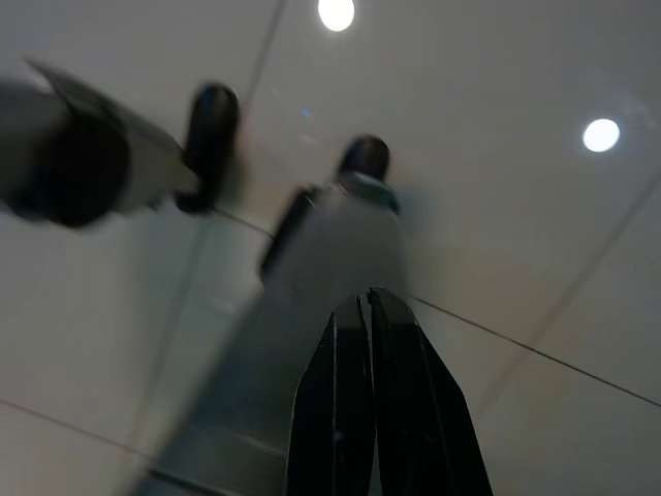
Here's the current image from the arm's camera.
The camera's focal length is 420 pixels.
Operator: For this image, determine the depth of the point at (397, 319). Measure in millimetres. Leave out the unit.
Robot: 89
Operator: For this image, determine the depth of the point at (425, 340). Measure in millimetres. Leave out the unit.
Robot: 85
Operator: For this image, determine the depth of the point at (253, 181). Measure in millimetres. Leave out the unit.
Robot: 632
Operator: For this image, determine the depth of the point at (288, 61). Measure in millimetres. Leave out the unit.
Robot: 591
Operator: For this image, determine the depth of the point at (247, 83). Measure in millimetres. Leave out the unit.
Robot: 601
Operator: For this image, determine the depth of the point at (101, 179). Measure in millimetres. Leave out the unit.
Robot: 332
